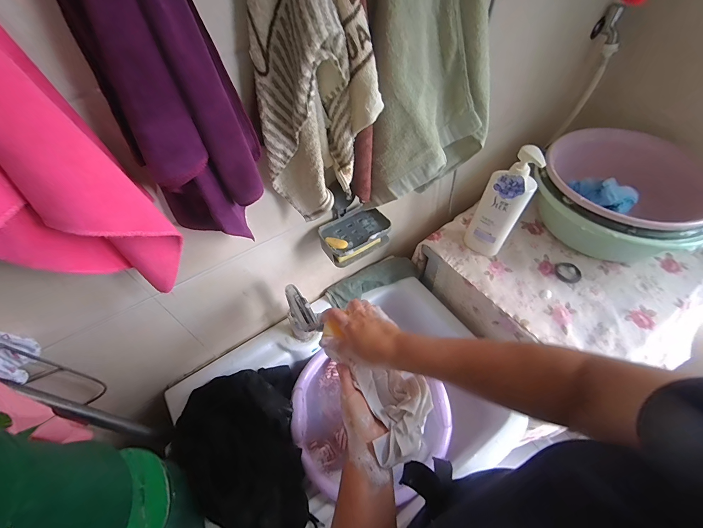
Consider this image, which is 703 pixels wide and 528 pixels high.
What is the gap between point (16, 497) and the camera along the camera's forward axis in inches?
10.22

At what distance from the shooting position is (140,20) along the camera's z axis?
0.261 m

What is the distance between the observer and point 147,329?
22.90 inches

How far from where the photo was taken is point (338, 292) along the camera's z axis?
811mm

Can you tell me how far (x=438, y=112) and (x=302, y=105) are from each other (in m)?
0.223

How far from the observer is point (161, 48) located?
0.277m

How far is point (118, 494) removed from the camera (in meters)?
0.354

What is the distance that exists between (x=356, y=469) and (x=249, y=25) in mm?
512

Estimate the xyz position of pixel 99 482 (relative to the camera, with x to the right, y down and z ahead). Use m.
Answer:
(-0.270, 0.234, 0.335)

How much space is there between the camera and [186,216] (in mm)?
444

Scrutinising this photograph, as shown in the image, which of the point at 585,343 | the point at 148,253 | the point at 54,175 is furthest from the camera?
the point at 585,343

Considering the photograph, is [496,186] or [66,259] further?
[496,186]

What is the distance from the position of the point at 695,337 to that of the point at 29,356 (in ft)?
5.088

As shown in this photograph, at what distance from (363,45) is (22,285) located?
1.777 ft

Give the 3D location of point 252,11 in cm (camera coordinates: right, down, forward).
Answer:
(-10.3, -26.5, 32.7)

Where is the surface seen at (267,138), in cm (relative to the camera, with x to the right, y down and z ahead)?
(-11.4, -16.9, 42.0)

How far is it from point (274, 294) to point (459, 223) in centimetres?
50.4

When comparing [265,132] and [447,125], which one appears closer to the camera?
[265,132]

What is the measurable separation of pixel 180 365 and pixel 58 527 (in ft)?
1.340

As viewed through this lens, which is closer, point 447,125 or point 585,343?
point 447,125

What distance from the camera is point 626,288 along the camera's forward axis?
2.301ft

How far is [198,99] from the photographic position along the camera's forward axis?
1.022 ft

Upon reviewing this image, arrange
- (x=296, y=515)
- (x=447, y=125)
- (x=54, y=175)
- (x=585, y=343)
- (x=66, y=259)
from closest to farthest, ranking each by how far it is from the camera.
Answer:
1. (x=54, y=175)
2. (x=66, y=259)
3. (x=447, y=125)
4. (x=296, y=515)
5. (x=585, y=343)
